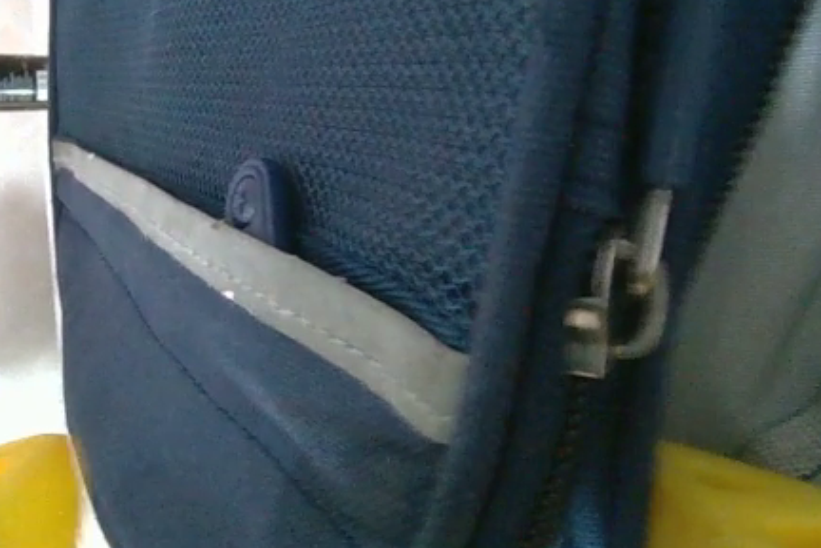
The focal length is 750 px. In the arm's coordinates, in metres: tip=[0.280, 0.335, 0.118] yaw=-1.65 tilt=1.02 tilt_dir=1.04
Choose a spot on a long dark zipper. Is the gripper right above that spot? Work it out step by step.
Long dark zipper: pixel (550, 508)
Where the gripper would land: (344, 479)
Offset right in the picture ≈ 0.030 m
Offset up in the picture ≈ 0.007 m (measured parallel to the ground, though from here the point appears below the landing spot)
Picture right, in the arm's axes = (cos(yaw), sin(yaw)) = (cos(-1.65), sin(-1.65)) = (-0.079, -0.997)
Picture up, in the arm's axes = (-sin(yaw), cos(yaw)) = (0.997, -0.079)
Move = offset right * picture right + offset up * picture up = 0.030 * (-0.079, -0.997) + 0.007 * (0.997, -0.079) = (0.005, -0.030) m
Target = tip + move = (0.280, 0.335) + (0.005, -0.030) = (0.285, 0.305) m
Distance to move = sqrt(0.005^2 + (-0.030)^2) = 0.030 m
Lined up (within 0.02 m)? 0.030 >= 0.02, so no
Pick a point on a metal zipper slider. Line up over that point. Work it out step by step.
Metal zipper slider: pixel (637, 297)
Where the gripper would land: (344, 479)
Offset right in the picture ≈ 0.037 m
Offset up in the picture ≈ 0.028 m
Picture right, in the arm's axes = (cos(yaw), sin(yaw)) = (cos(-1.65), sin(-1.65)) = (-0.079, -0.997)
Picture up, in the arm's axes = (-sin(yaw), cos(yaw)) = (0.997, -0.079)
Move = offset right * picture right + offset up * picture up = 0.037 * (-0.079, -0.997) + 0.028 * (0.997, -0.079) = (0.025, -0.039) m
Target = tip + move = (0.280, 0.335) + (0.025, -0.039) = (0.305, 0.296) m
Distance to move = sqrt(0.025^2 + (-0.039)^2) = 0.046 m
Lined up before the move (within 0.02 m)? 0.046 >= 0.02, so no
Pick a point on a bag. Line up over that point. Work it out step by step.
Bag: pixel (426, 12)
Where the gripper would land: (344, 479)
Offset right in the picture ≈ 0.014 m
Offset up in the picture ≈ 0.055 m
Picture right, in the arm's axes = (cos(yaw), sin(yaw)) = (cos(-1.65), sin(-1.65)) = (-0.079, -0.997)
Picture up, in the arm's axes = (-sin(yaw), cos(yaw)) = (0.997, -0.079)
Move = offset right * picture right + offset up * picture up = 0.014 * (-0.079, -0.997) + 0.055 * (0.997, -0.079) = (0.054, -0.018) m
Target = tip + move = (0.280, 0.335) + (0.054, -0.018) = (0.334, 0.317) m
Distance to move = sqrt(0.054^2 + (-0.018)^2) = 0.057 m
Lined up before the move (within 0.02 m)? 0.057 >= 0.02, so no
